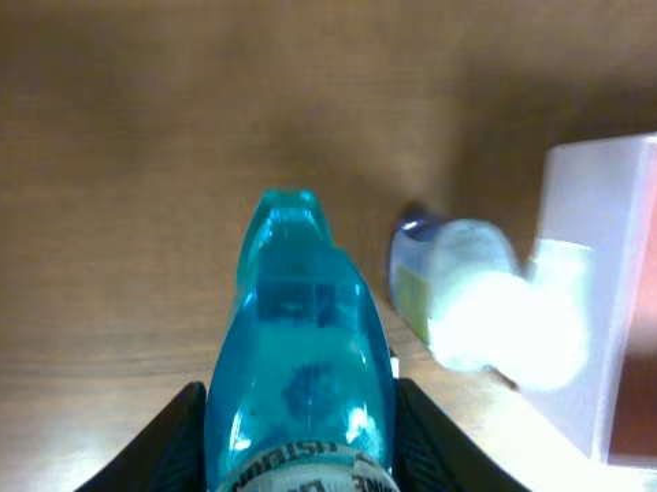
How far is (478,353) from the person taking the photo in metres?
0.23

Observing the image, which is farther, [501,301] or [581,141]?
[581,141]

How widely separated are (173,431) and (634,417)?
1.250ft

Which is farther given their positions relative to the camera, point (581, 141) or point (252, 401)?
point (581, 141)

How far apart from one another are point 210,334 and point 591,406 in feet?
0.83

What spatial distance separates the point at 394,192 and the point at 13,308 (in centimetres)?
29.9

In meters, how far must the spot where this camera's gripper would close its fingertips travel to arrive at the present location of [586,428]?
0.24

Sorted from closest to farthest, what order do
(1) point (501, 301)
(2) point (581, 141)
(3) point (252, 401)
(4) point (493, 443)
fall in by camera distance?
(3) point (252, 401) < (1) point (501, 301) < (2) point (581, 141) < (4) point (493, 443)

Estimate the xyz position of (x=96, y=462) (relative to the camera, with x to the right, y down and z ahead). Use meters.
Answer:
(-0.184, 0.172, 0.340)

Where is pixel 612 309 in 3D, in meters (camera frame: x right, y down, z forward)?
(0.155, 0.035, 0.250)

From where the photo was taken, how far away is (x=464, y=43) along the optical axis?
32.0 cm

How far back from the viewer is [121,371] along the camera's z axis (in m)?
0.33

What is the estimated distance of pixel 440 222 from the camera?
1.096ft

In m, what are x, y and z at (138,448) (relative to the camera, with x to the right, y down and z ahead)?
(-0.028, 0.030, 0.064)

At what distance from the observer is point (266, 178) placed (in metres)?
0.32

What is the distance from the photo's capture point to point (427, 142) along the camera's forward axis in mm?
327

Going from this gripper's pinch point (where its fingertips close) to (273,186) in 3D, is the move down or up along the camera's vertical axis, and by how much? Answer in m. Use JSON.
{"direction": "up", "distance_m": 0.077}

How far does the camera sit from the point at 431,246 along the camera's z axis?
0.803 ft

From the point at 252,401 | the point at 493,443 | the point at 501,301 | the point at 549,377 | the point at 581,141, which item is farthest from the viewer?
the point at 493,443

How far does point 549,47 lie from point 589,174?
0.11 m

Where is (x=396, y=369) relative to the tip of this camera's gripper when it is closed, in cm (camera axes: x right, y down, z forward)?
(5.7, 6.0, 24.4)

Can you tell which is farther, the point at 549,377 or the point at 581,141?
the point at 581,141

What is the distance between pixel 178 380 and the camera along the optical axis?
33.6cm

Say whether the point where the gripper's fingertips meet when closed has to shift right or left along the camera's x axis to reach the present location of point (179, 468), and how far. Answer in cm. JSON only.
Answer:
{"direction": "left", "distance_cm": 1.7}

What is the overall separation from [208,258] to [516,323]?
0.21m

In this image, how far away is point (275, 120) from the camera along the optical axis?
317mm

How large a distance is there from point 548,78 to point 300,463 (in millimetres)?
346
